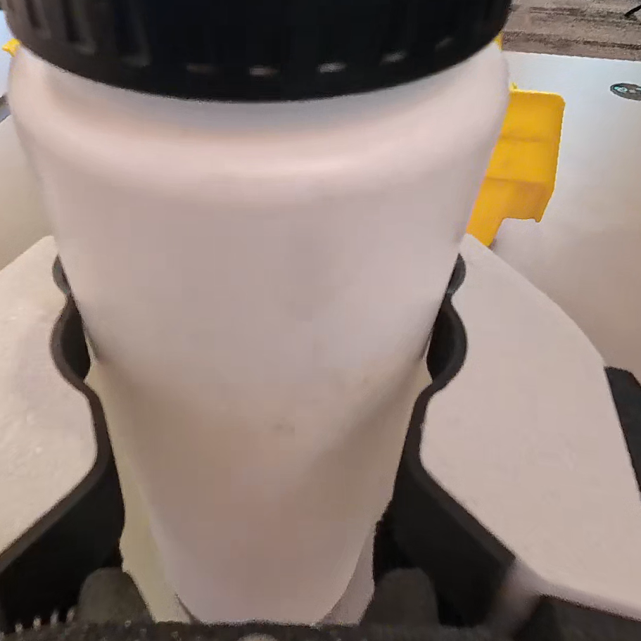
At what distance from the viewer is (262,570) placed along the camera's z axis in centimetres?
13.8

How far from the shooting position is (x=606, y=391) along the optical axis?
8.9 centimetres

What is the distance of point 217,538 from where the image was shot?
0.416 feet

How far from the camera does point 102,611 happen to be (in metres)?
0.06
